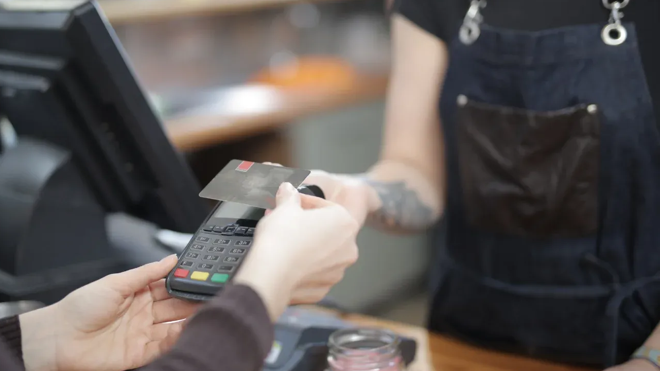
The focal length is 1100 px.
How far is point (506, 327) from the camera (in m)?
1.365
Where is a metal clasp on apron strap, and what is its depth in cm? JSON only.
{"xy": [471, 20], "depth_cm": 133.0}
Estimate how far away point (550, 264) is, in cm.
131.5
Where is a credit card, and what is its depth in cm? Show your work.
Location: (250, 183)
Edges: (202, 190), (309, 175)
Span in pixels = √((309 - 202)² + (190 - 175)²) = 108 px
True span ≈ 9.8 cm
Distance = focal length · true span / span in pixels = 1100 · 9.8 / 108 = 99.8 cm
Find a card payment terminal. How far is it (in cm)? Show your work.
Location: (218, 249)
Edges: (171, 295), (313, 185)
Span in pixels = √((313 - 171)² + (295 - 185)²) = 180 px
True span ≈ 15.9 cm
Distance = focal length · true span / span in pixels = 1100 · 15.9 / 180 = 97.2 cm
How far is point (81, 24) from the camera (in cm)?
111.8
